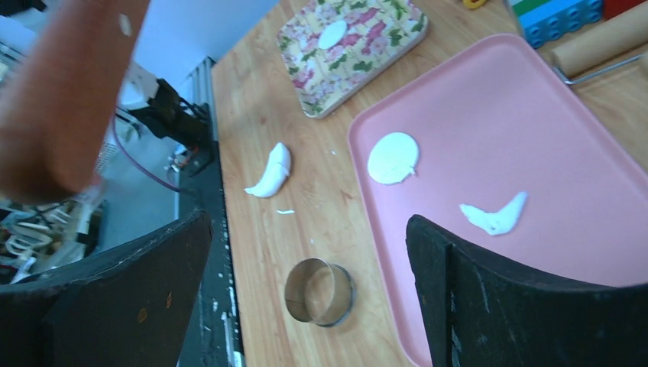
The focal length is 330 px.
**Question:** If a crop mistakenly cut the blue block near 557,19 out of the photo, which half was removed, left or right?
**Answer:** right

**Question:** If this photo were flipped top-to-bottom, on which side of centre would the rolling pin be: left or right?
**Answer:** right

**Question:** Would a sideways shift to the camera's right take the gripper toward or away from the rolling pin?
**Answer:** toward

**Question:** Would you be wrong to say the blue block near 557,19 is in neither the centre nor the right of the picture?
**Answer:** yes

